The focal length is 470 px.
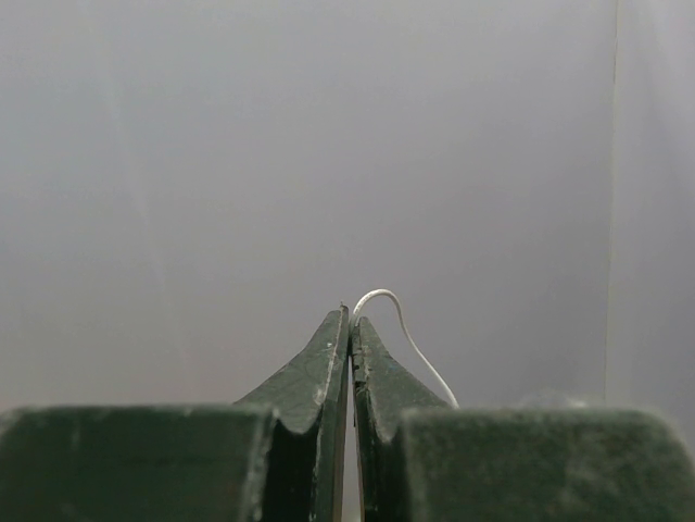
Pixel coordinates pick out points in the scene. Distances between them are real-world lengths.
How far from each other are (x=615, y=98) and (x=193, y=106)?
71.2cm

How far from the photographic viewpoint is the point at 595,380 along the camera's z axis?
1004 millimetres

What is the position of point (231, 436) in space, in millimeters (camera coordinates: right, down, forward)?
(-8, 12, 32)

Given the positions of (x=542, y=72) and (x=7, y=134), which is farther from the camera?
(x=542, y=72)

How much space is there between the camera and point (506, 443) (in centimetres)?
3.2

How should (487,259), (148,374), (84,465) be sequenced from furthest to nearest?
1. (487,259)
2. (148,374)
3. (84,465)

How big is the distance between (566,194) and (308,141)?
0.491m

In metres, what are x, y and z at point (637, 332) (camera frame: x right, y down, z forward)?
(0.560, 0.137, 0.885)

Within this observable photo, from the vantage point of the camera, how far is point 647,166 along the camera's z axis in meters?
0.790

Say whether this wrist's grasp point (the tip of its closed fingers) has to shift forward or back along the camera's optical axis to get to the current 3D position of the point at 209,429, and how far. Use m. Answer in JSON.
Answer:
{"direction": "back", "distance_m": 0.116}

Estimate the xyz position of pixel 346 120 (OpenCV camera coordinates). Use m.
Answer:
(0.000, -0.208, 0.699)

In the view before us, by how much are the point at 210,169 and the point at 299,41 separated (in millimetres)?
215

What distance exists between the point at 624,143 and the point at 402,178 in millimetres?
422

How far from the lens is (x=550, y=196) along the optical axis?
0.845m

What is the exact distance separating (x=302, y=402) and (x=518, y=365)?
0.935m

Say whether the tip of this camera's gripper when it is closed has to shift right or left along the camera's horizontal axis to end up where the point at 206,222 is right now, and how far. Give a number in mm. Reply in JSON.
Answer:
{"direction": "left", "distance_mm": 200}

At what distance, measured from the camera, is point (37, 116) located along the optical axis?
1.904 feet

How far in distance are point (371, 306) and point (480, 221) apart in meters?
0.240

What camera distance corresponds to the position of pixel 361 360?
10.3 centimetres

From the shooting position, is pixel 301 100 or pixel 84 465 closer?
pixel 84 465

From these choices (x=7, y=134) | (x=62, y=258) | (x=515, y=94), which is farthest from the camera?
(x=515, y=94)

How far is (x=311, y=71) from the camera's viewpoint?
0.666 meters

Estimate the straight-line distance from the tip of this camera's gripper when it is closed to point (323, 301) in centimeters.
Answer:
61.4

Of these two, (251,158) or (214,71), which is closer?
(214,71)

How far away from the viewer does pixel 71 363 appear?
2.173 ft

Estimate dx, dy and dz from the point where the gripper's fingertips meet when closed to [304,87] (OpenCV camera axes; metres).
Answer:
(-0.061, -0.265, 0.519)

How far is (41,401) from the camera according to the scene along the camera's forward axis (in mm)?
661
